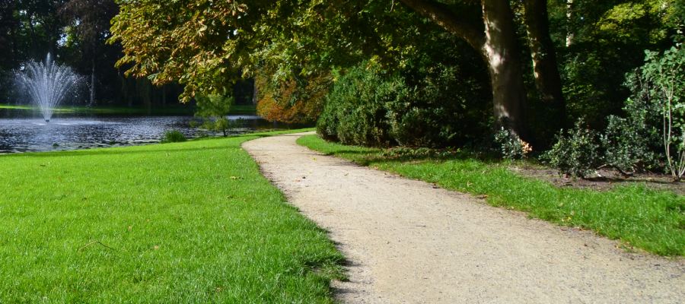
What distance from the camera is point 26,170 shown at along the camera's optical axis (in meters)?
11.8

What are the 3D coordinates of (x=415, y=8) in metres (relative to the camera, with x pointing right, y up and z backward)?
(1.60, 3.12, -12.61)

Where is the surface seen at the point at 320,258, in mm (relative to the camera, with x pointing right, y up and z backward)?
(-187, -915, -4988)

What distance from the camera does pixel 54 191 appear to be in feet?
28.2

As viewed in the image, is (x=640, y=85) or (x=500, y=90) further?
(x=500, y=90)

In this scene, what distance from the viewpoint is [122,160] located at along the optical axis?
1391cm

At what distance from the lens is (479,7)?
48.7 feet

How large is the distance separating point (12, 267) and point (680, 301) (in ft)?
16.4

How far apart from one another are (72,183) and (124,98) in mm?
66920

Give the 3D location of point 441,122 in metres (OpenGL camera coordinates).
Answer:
(2.54, 0.75, -14.84)

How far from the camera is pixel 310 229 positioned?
20.0ft

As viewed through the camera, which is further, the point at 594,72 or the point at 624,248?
the point at 594,72

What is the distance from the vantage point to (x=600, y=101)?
42.0 ft

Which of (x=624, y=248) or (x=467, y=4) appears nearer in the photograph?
(x=624, y=248)

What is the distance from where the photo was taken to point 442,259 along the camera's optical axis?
521 cm

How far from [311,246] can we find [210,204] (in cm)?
260

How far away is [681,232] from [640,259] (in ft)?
2.97

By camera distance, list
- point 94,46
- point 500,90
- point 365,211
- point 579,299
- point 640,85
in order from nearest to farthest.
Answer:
point 579,299
point 365,211
point 640,85
point 500,90
point 94,46

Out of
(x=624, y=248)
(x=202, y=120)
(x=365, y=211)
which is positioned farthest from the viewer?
(x=202, y=120)

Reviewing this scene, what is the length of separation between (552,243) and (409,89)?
935 cm

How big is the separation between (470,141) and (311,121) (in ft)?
99.4

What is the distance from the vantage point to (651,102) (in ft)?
30.6

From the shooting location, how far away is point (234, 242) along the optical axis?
539 centimetres
